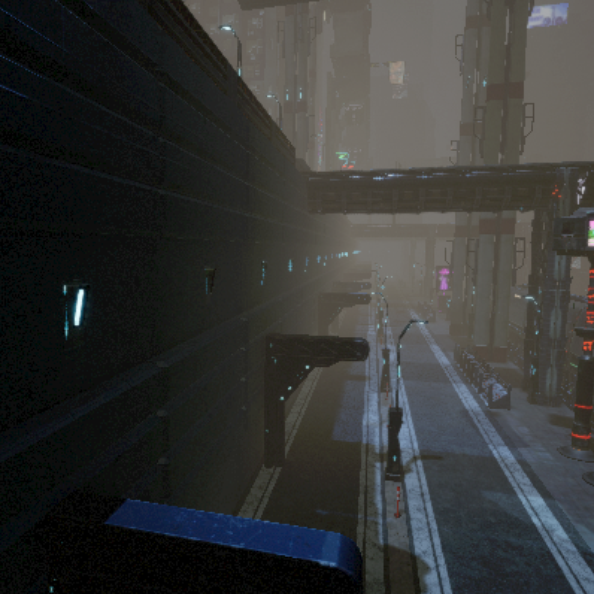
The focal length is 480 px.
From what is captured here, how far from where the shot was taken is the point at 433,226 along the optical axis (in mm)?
79458

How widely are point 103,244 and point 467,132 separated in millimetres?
44046

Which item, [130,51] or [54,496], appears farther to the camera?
[130,51]

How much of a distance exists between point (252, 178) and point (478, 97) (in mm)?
36876

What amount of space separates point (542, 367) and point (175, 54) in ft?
80.1

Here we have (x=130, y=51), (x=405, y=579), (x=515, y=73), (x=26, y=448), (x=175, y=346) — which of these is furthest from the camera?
(x=515, y=73)

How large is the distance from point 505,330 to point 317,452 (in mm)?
21818

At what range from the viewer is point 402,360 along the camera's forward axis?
36.1 metres

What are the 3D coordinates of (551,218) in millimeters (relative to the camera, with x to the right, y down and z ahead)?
(12388, -3885, 25579)

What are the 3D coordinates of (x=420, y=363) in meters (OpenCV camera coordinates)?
(8.46, 4.73, 35.32)

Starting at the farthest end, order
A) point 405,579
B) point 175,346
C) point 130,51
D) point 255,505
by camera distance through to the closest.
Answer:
point 255,505
point 405,579
point 175,346
point 130,51

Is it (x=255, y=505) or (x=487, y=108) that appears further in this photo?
(x=487, y=108)

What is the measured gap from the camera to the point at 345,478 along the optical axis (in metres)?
17.2

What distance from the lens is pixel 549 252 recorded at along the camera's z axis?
25816 mm

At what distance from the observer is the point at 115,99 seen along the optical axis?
665cm

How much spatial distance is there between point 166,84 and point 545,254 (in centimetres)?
2384

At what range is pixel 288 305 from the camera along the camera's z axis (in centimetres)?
2215

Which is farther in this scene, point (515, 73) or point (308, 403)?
point (515, 73)

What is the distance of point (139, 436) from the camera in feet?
25.3

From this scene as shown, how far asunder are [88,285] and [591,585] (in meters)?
13.7

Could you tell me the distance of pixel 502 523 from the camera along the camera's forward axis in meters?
15.0

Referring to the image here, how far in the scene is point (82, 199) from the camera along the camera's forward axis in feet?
19.3

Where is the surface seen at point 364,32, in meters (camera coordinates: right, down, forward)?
(9.50, -39.12, 72.55)
